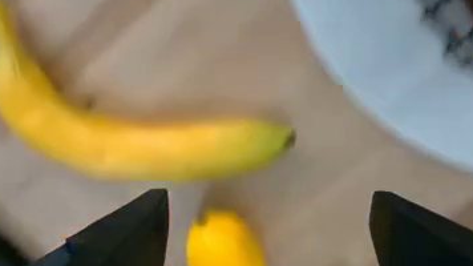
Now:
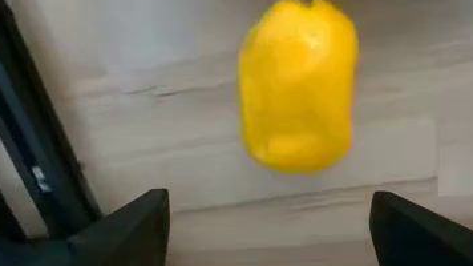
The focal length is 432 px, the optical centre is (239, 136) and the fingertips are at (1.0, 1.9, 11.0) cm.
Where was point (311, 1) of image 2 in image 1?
[204, 220]
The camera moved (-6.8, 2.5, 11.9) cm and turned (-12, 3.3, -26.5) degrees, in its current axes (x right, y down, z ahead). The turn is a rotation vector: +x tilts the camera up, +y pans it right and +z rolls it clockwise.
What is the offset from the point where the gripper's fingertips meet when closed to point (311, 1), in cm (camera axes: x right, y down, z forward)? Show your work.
Match in image 1: (204, 220)
Lens distortion: small
Without the rotation = (204, 220) rotated by (12, -3.3, 26.5) degrees = (167, 102)
Parallax in x = 167 - 311 = -144 px
Pixels from centre = 167 - 239 = -72 px
Depth = (focal length * move right - pixels from centre * move ahead) / parallax = (432 * (-6.8) - (-72) * 11.9) / (-144) = (-2937.6 - (-856.8)) / (-144) = -2080.8 / (-144) = 14.5 cm
Right of the camera = (x - centre x) * depth / focal length = (311 - 239) * 14.5 / 432 = 2.4 cm
Down from the camera = (y - centre y) * depth / focal length = (1 - 136) * 14.5 / 432 = -4.5 cm
From the fingertips = (right, down, depth) - fingertips = (2.4, -4.5, 14.5) - (1.0, 1.9, 11.0) = (1.4, -6.4, 3.5) cm
Between the fingers? no
